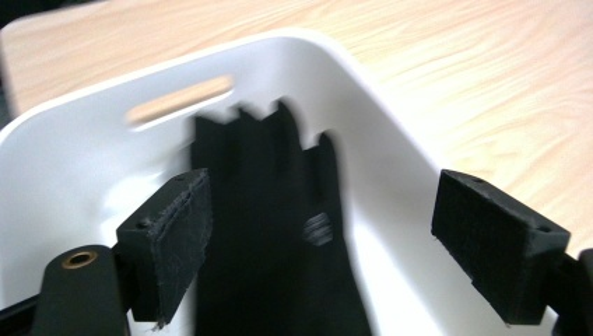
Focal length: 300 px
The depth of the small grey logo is 0.209 metres.
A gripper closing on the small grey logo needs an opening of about 0.020 metres.
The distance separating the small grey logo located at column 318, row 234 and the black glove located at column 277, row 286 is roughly 0.043 metres.
